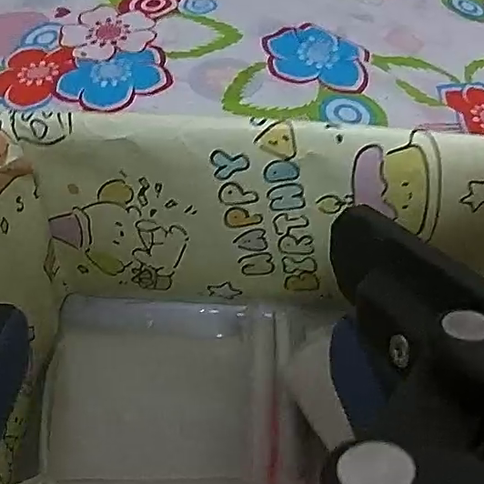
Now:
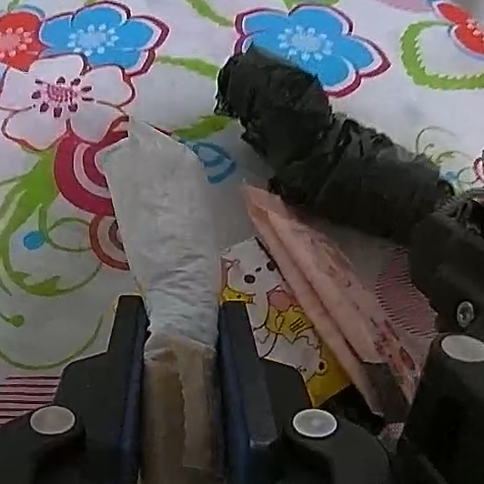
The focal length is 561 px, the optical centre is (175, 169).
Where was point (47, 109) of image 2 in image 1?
out of view
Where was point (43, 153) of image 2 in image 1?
out of view
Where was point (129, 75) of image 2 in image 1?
out of view
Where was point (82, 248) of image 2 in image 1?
out of view
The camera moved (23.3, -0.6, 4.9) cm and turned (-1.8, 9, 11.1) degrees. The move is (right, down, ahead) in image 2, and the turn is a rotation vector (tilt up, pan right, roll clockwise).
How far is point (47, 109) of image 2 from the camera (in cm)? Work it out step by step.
Same point in image 1: out of view, so can't triangulate
Depth by eye ≈ 25.4 cm
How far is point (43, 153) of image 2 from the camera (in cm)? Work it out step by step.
Same point in image 1: out of view, so can't triangulate
Depth by eye ≈ 23.4 cm
